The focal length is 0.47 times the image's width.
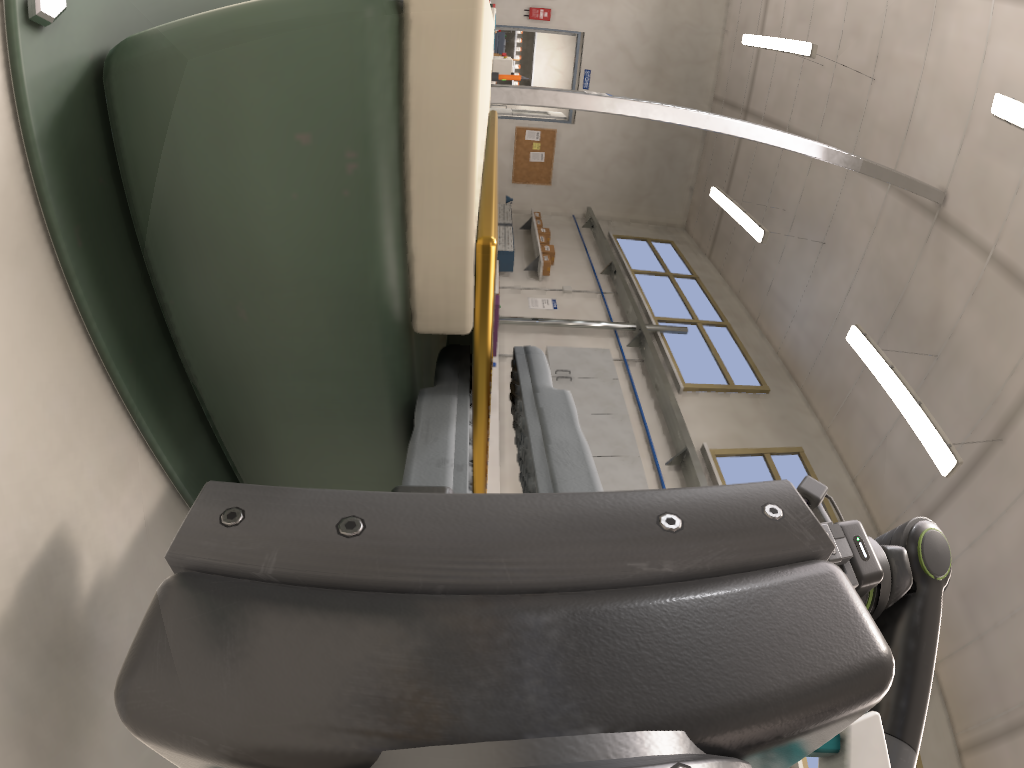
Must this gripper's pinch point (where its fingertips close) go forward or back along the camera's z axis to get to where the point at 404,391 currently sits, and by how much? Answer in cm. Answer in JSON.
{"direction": "back", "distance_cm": 4.1}

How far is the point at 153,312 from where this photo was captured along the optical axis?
10.1cm

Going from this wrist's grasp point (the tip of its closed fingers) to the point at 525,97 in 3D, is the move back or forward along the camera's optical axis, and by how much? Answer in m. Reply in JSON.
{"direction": "forward", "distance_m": 1.928}

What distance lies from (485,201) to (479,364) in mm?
43

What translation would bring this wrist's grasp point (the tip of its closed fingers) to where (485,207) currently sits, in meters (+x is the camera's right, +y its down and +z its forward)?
(0.001, -0.040, -0.049)

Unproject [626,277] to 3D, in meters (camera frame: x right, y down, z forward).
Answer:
(1.426, -1.326, 5.756)

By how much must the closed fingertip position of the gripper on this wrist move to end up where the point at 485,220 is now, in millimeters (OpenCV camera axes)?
(1, -34, -56)

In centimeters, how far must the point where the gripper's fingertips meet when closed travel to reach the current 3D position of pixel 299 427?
6.7

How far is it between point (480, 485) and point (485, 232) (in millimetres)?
88

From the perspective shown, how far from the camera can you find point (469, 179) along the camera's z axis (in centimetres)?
9.0

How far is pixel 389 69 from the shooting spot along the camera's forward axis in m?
0.072

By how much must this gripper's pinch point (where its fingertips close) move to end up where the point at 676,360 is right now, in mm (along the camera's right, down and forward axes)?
(1618, -226, 4340)

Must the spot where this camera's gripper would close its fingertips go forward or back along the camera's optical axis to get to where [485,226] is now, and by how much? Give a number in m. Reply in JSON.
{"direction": "back", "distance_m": 0.058}

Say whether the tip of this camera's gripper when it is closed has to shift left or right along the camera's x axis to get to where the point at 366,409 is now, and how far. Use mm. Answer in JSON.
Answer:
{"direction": "left", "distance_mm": 31}

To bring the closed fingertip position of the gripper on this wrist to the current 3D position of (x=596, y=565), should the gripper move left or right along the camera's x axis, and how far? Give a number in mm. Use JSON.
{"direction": "right", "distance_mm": 19}

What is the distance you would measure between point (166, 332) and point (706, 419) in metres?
4.215

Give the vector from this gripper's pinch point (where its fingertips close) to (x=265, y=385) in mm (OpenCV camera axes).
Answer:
(-59, 5, -47)

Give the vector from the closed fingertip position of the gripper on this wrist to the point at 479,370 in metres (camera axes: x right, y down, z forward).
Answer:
(-0.001, 0.001, -0.039)

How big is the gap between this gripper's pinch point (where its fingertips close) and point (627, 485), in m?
2.949

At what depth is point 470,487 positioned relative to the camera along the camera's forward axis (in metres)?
0.106
